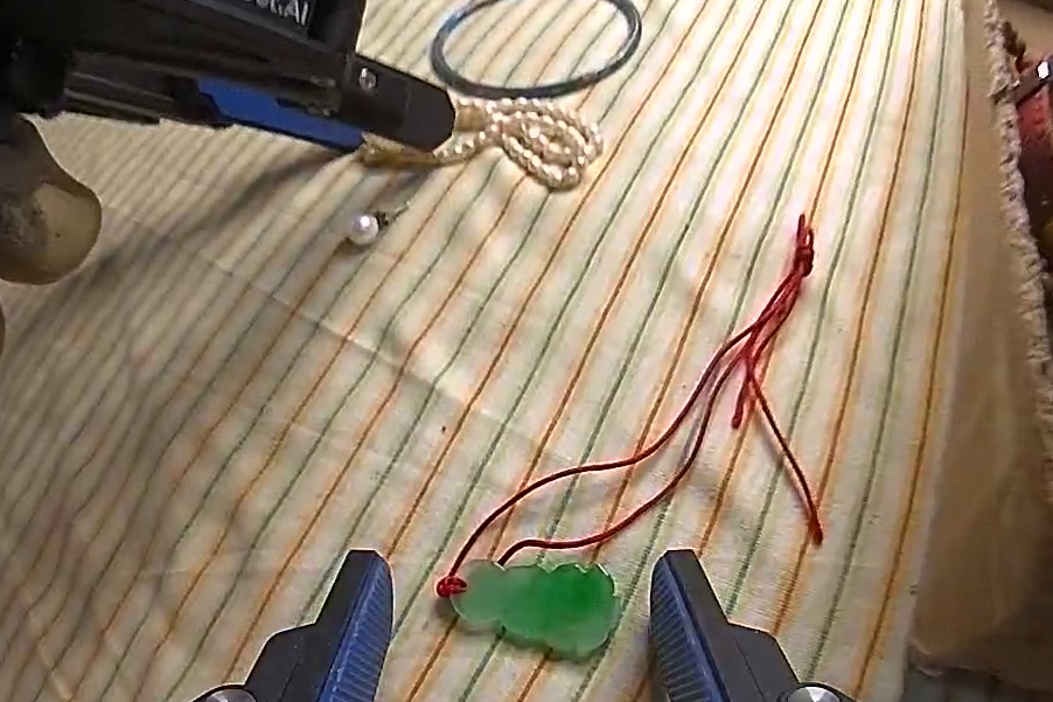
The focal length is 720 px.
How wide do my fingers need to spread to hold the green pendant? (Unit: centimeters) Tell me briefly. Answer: Close to 1.5 centimetres.
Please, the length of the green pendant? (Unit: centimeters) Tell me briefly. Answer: About 3.1 centimetres.
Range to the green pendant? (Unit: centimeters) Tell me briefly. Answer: About 12.7 centimetres.
